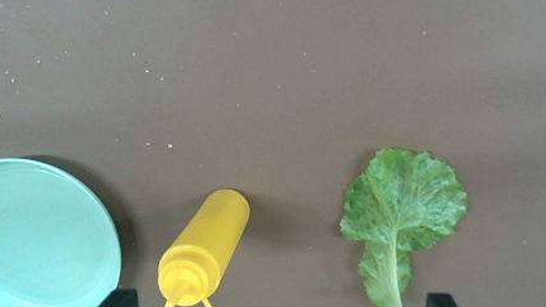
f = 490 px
If a robot asked for the item further right, in the camera's view, chose wrongly, which did it take, the yellow squeeze bottle at (194, 263) or the green lettuce leaf?
the yellow squeeze bottle
Suppose the yellow squeeze bottle at (194, 263) is slid to the left in the camera's view while the gripper stays still. Relative to the gripper, is the yellow squeeze bottle at (194, 263) moving away from it or toward it?
away from it
If the green lettuce leaf were pushed a little toward the left edge of the frame, would it get farther from the centre?
no
